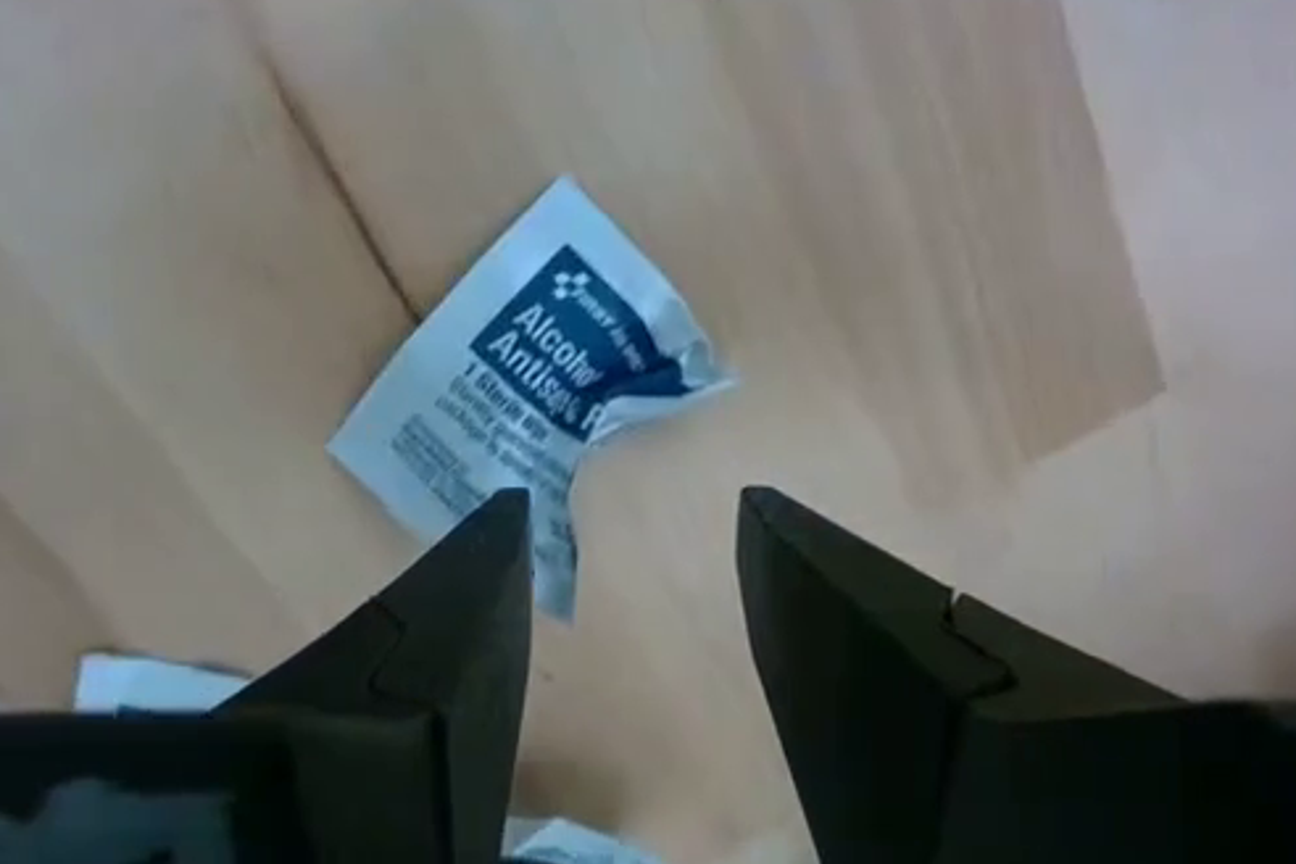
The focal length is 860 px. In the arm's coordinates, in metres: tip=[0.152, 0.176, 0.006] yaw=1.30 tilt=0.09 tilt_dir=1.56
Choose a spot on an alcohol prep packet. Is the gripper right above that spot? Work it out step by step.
Alcohol prep packet: at (530, 385)
Going straight down, the gripper lands at: (637, 472)
Error right in the image: about -0.015 m
Error up in the image: about 0.016 m
Image right, in the arm's axes = (cos(yaw), sin(yaw)) = (cos(1.30), sin(1.30)) = (0.267, 0.964)
Image up, in the arm's axes = (-sin(yaw), cos(yaw)) = (-0.964, 0.267)
Move = error right * image right + error up * image up = -0.015 * (0.267, 0.964) + 0.016 * (-0.964, 0.267) = (-0.019, -0.010) m
New position = tip + move = (0.152, 0.176) + (-0.019, -0.010) = (0.133, 0.166) m
Distance to move = sqrt((-0.019)^2 + (-0.010)^2) = 0.021 m
Lined up (within 0.02 m)? 0.021 >= 0.02, so no
